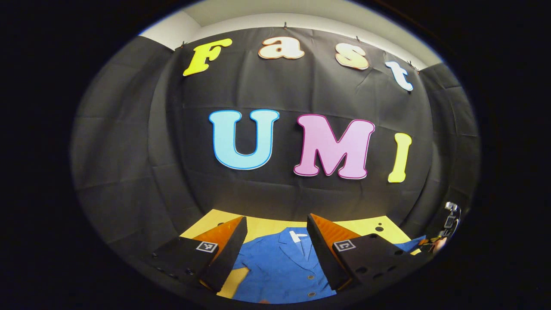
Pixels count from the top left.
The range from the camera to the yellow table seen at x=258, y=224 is 63.1cm.
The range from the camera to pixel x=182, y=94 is 58.4cm.
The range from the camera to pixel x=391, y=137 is 49.3cm.
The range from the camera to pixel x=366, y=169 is 54.0cm.
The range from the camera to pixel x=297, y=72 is 49.8cm.
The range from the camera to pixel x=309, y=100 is 51.9cm.
